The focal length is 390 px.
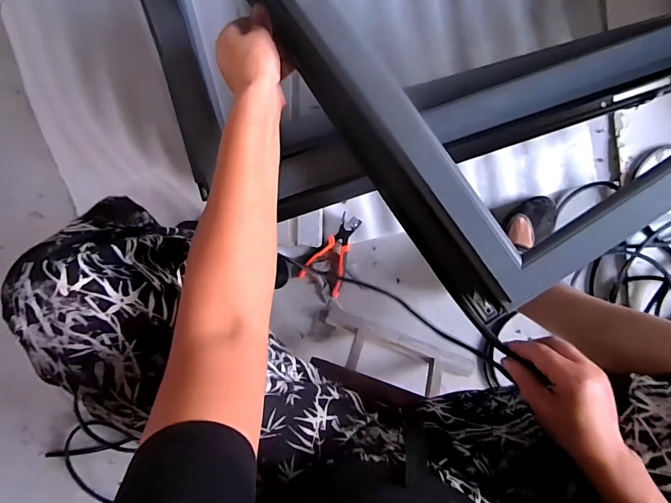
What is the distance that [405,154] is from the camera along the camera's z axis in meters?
0.37

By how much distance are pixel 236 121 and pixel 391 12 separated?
1.823 ft

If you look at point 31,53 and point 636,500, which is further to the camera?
point 31,53

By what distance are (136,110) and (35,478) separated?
90.5 centimetres

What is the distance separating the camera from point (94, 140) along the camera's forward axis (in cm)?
79.0

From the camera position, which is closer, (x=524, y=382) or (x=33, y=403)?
(x=524, y=382)

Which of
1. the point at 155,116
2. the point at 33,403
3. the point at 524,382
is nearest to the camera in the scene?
the point at 524,382

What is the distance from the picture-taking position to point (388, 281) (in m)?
0.82

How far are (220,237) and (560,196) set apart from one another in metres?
0.69

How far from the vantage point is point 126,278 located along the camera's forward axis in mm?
370

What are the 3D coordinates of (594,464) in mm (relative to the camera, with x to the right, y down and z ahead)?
(236, 195, 357)

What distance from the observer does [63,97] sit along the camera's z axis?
771 millimetres

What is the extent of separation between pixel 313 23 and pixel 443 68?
48.0cm

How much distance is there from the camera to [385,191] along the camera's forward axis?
0.44 m

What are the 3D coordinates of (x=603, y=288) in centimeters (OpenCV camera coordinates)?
(53.1, 7.3, 77.8)

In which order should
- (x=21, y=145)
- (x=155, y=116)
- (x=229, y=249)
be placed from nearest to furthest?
(x=229, y=249) < (x=155, y=116) < (x=21, y=145)

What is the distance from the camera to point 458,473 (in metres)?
0.43

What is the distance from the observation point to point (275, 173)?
1.279 feet

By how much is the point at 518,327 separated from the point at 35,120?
110.8 centimetres

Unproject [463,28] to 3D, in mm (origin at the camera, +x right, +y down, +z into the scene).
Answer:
(242, -421, 740)

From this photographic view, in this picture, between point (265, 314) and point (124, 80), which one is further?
point (124, 80)

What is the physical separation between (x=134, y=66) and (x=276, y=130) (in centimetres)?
52.9

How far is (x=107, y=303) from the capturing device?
34.9 centimetres
